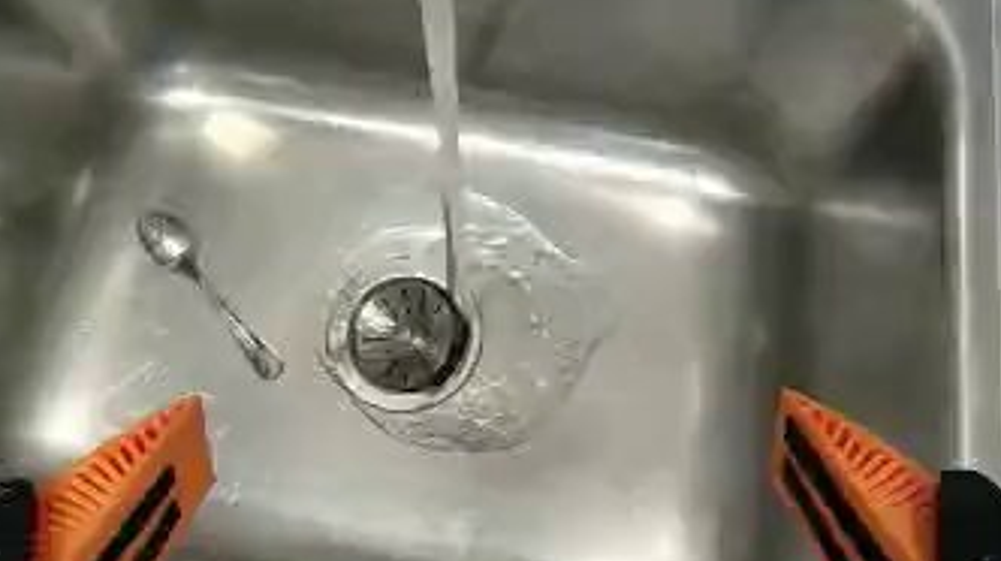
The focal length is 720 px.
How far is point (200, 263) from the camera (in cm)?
54.3
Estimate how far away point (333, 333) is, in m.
0.54
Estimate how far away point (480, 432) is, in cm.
51.3
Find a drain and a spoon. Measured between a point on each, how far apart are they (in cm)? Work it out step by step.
Drain: at (408, 345), depth ≈ 53.3 cm
Spoon: at (167, 233), depth ≈ 53.7 cm
Gap in the image plane ≈ 19.8 cm
Depth gap = 53.7 − 53.3 = 0.4 cm
Distance = √(gap in the image plane² + depth gap²) = √(19.8² + 0.4²) = 19.8 cm
